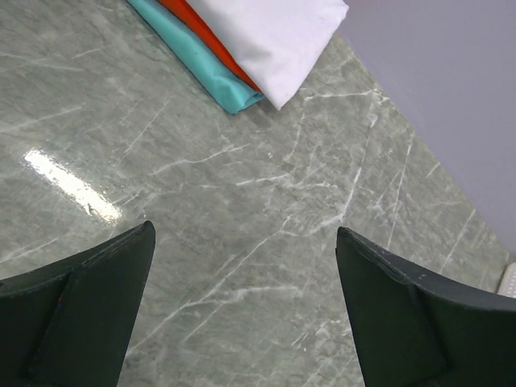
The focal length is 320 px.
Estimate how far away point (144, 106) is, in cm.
34.5
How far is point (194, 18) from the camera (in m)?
0.333
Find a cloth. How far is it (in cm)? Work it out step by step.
Pixel: (231, 93)
Opposite edges: (183, 62), (202, 41)
Apparent size = √((202 − 183)² + (62 − 41)²) = 28 px
Actual size ≈ 3.2 cm
Depth = focal length × actual size ÷ apparent size = 320 × 3.2 ÷ 28 = 36.6 cm
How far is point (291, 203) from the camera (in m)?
0.426
